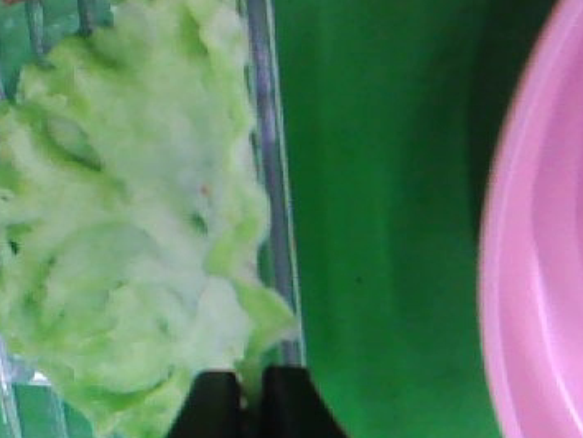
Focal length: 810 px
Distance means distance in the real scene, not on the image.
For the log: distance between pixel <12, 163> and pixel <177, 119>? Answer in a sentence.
It's about 0.038 m.

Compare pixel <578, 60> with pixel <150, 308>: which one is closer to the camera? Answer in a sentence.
The nearer one is pixel <578, 60>.

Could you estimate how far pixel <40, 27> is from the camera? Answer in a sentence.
I'd estimate 0.168 m.

